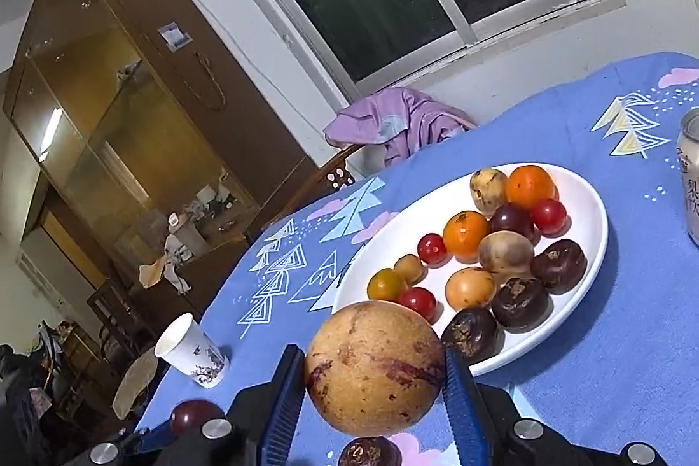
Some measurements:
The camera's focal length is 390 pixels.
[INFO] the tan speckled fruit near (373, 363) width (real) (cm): 4
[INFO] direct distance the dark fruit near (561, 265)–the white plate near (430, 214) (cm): 20
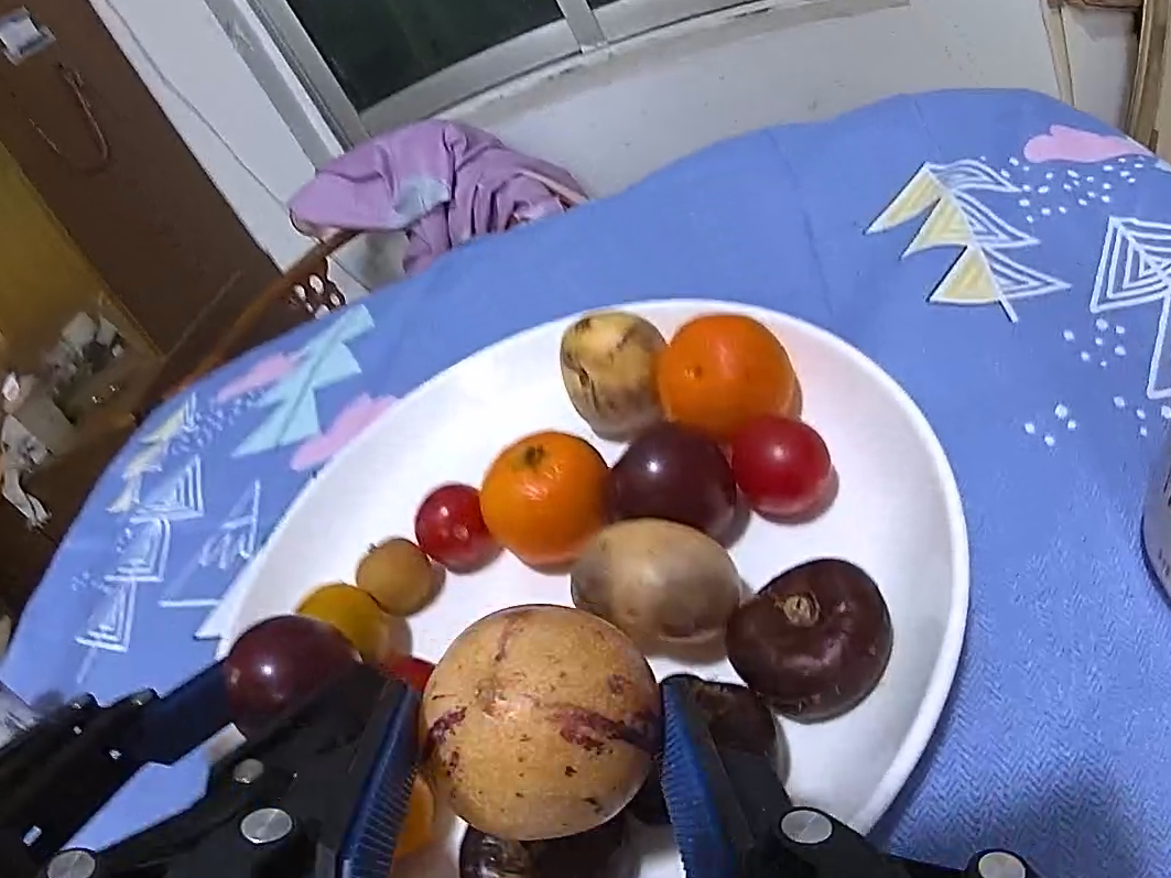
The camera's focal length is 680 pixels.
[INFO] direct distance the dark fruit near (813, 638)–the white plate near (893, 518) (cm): 5
